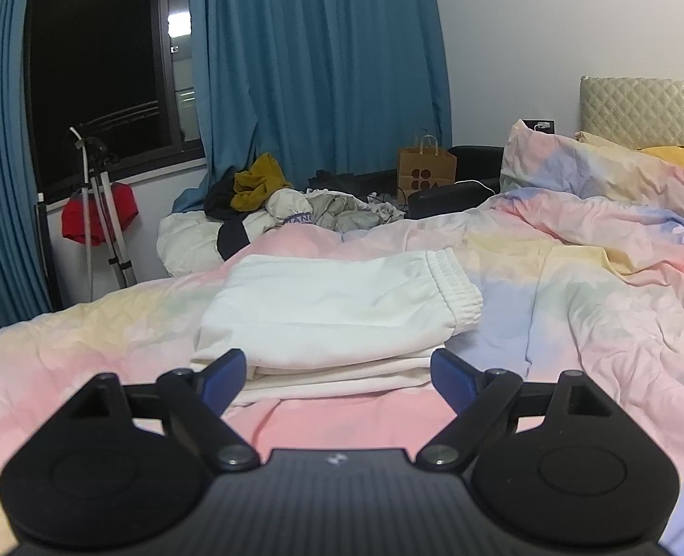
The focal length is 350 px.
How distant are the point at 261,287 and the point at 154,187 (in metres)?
1.455

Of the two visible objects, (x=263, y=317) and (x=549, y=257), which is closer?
(x=263, y=317)

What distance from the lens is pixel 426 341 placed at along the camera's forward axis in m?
0.362

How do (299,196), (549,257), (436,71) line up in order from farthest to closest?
(436,71) > (299,196) > (549,257)

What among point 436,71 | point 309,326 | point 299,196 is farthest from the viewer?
point 436,71

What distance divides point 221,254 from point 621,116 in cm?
148.3

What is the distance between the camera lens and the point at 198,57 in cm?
132.4

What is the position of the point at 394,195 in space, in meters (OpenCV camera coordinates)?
(0.286, -0.448, 1.850)

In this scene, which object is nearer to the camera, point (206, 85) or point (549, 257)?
point (549, 257)

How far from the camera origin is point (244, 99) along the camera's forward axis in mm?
1508

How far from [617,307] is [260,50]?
6.112 ft

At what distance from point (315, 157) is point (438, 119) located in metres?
0.870

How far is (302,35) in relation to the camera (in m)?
1.540

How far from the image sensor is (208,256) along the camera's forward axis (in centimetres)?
113.4

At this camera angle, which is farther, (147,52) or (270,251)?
(147,52)

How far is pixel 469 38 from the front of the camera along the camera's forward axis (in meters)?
1.712

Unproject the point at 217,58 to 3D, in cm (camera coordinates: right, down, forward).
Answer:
(-61.2, -107.3, 139.5)

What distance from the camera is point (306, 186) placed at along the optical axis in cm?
177.2

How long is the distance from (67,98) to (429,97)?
2202 mm

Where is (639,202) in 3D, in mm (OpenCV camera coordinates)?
(731, -182, 614)

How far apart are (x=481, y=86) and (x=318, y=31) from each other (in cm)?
101.1

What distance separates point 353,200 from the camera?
1.349 meters

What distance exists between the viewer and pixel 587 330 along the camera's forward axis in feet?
1.207
